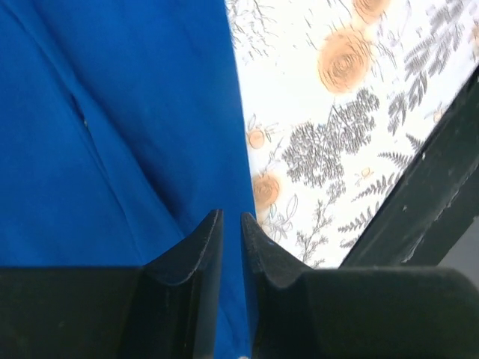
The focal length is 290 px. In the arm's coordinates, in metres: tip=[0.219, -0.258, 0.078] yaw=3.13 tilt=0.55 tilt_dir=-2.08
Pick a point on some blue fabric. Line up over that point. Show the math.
Blue fabric: at (145, 69)
Going straight down, the gripper lands at: (206, 174)
Error right in the image ≈ -0.035 m
Error up in the image ≈ 0.069 m
Image right, in the arm's axes = (cos(yaw), sin(yaw)) = (cos(3.13), sin(3.13)) = (-1.000, 0.012)
Image up, in the arm's axes = (-sin(yaw), cos(yaw)) = (-0.012, -1.000)
Move = error right × image right + error up × image up = -0.035 × (-1.000, 0.012) + 0.069 × (-0.012, -1.000) = (0.034, -0.069) m
New position = tip + move = (0.219, -0.258) + (0.034, -0.069) = (0.253, -0.327) m
Length of the move = √(0.034² + (-0.069)²) = 0.077 m
Lined up before moving (within 0.02 m)? 0.077 ≥ 0.02, so no
